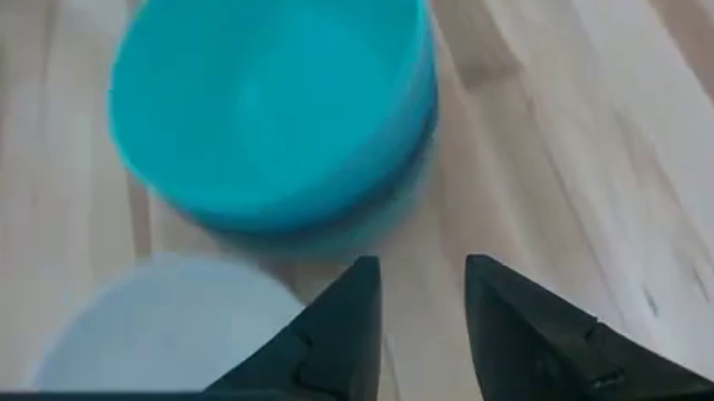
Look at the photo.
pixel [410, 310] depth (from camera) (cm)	30.5
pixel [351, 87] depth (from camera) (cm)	28.4
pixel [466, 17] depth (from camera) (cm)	37.2
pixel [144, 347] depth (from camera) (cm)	30.0
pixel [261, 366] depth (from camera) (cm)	6.4
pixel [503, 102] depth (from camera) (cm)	34.1
